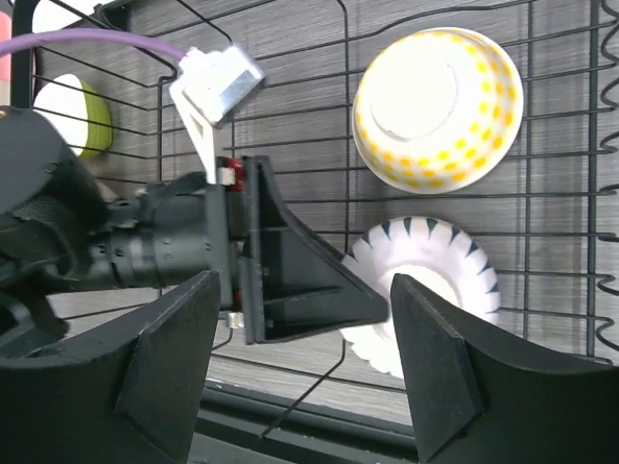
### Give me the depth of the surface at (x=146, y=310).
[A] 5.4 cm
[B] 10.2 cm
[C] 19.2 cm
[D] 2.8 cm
[B]

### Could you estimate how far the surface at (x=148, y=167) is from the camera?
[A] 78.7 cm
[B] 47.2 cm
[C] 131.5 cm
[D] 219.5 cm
[B]

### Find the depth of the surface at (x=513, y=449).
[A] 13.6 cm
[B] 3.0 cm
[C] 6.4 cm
[C]

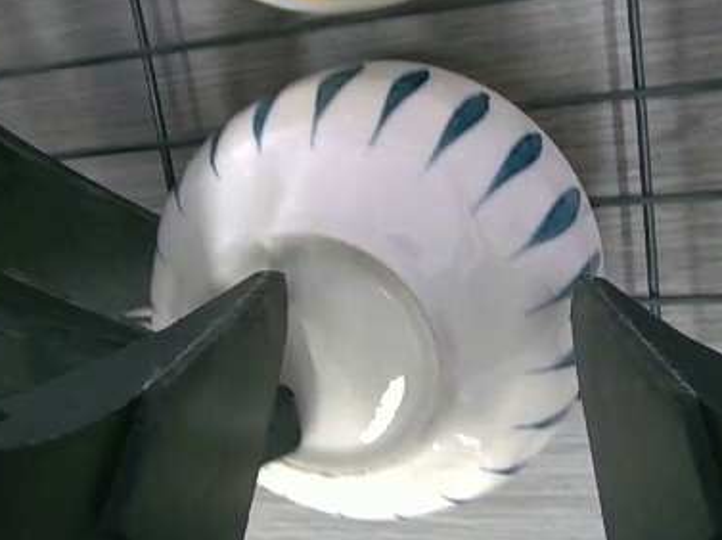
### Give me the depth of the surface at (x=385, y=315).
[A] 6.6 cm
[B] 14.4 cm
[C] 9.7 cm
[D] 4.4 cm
[B]

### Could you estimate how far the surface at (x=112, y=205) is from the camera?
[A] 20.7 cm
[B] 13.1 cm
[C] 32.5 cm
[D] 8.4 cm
[A]

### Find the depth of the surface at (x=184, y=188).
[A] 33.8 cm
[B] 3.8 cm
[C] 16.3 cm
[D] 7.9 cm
[C]

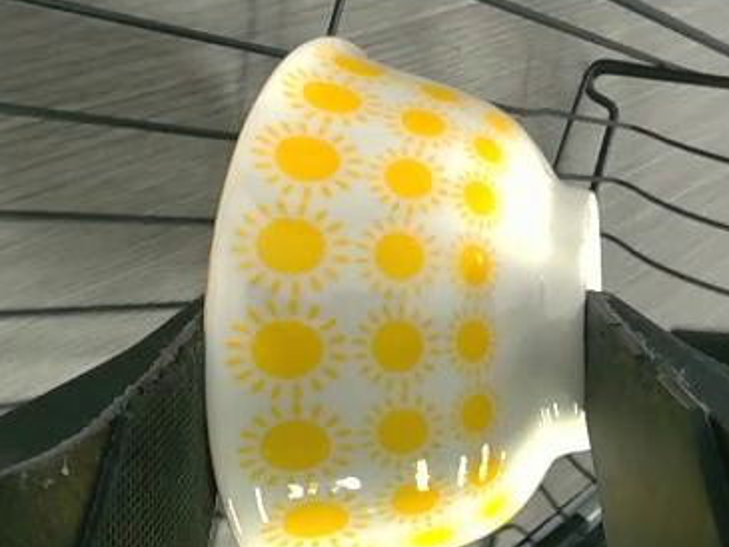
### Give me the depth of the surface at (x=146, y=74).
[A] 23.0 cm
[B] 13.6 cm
[A]

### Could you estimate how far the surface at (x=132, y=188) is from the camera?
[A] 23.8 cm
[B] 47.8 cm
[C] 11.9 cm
[A]

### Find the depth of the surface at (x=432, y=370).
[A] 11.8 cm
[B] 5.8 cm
[A]

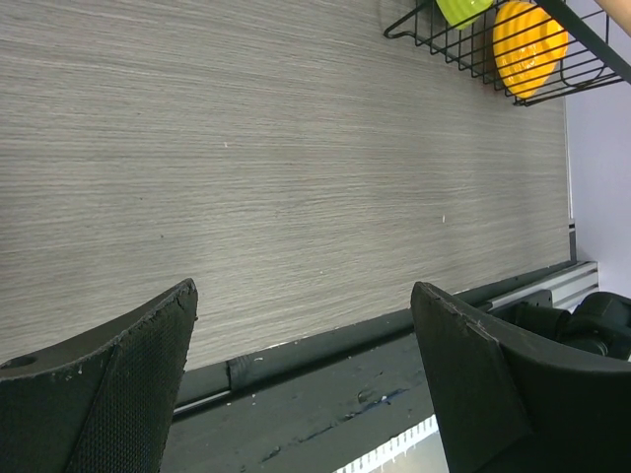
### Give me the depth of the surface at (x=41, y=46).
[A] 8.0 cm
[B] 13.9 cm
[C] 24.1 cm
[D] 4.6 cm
[C]

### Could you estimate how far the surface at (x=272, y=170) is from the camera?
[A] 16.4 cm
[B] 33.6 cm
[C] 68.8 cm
[B]

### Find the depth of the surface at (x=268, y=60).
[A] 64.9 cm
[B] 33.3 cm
[B]

